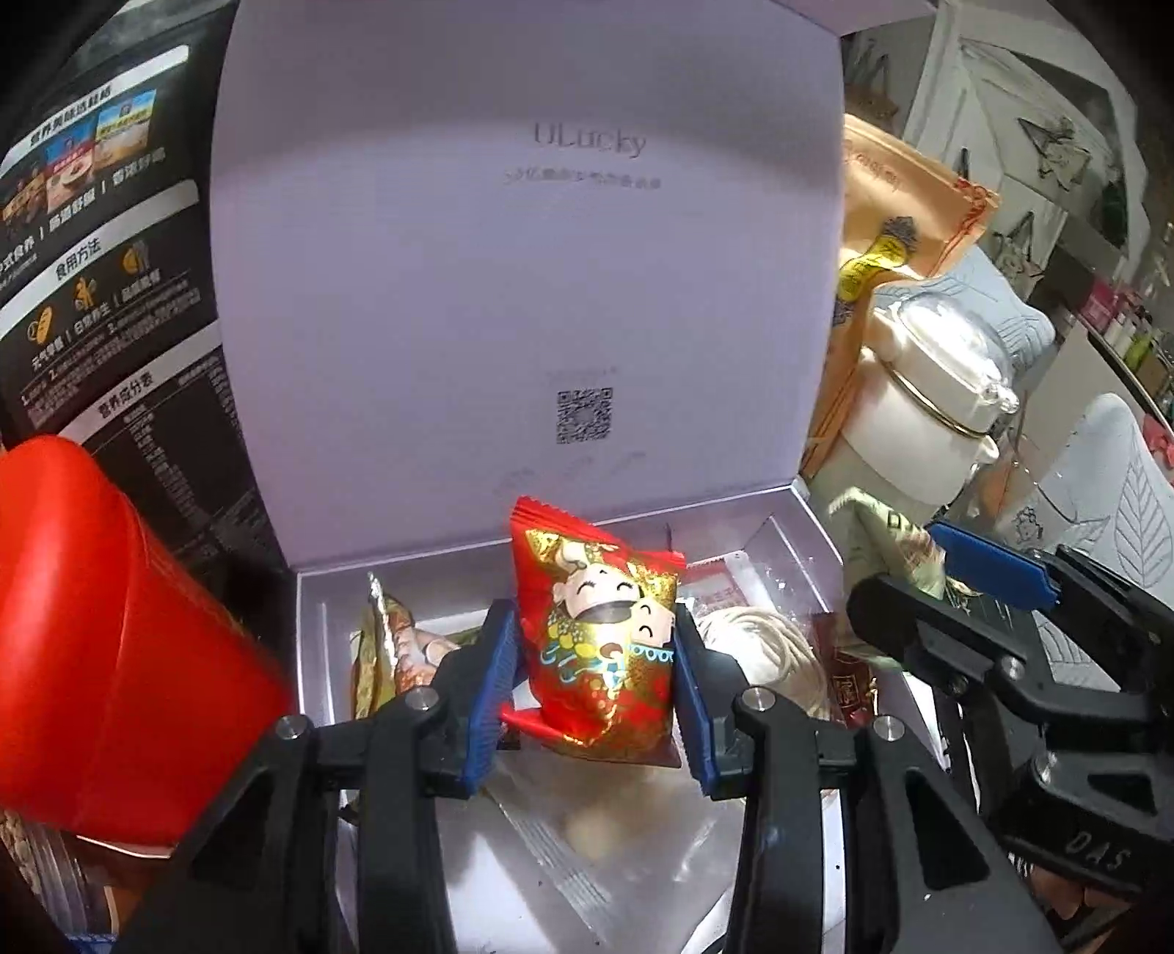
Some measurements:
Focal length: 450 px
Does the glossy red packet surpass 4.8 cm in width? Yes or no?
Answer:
No
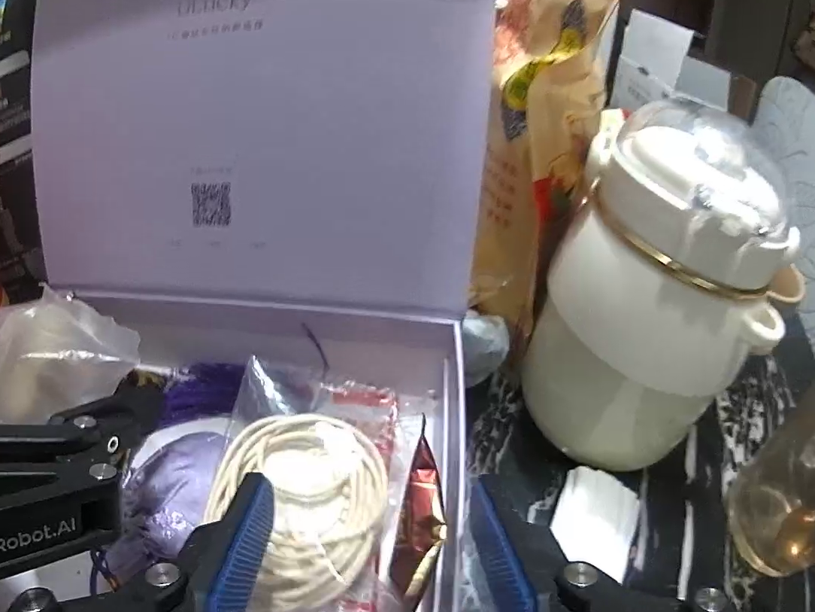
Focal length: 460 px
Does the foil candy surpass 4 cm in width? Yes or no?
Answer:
No
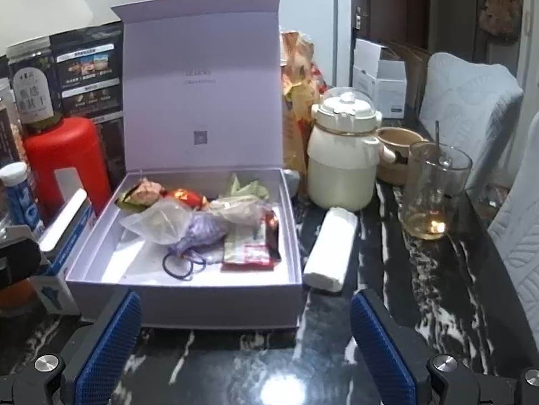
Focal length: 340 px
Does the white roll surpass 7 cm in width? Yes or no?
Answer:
No
